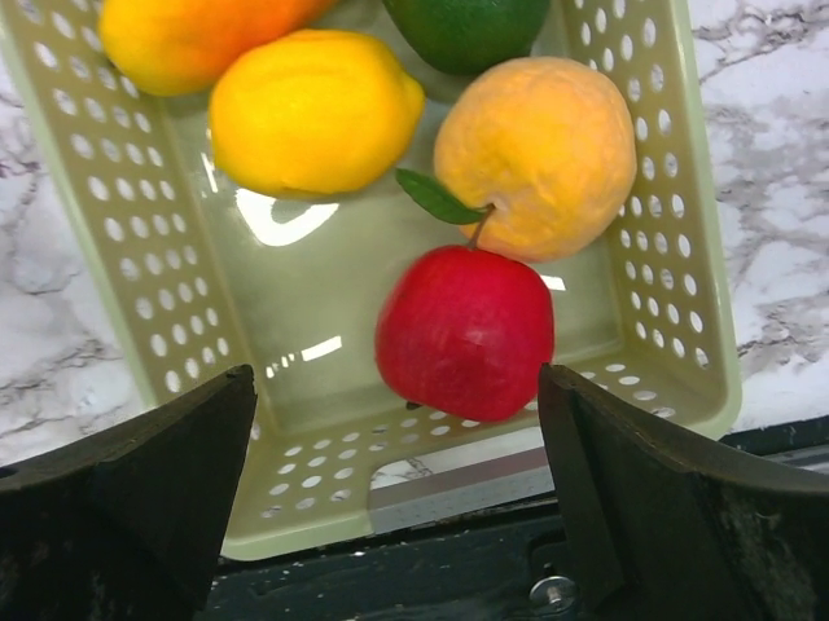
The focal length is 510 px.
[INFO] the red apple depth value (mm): 184
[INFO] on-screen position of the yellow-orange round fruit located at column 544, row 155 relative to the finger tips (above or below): above
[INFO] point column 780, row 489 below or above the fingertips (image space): below
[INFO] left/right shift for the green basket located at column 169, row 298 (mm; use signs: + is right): -95
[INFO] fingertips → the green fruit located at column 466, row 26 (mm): 128
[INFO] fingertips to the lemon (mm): 102
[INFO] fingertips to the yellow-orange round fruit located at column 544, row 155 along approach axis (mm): 65
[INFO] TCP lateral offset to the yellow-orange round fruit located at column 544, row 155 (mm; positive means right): 47
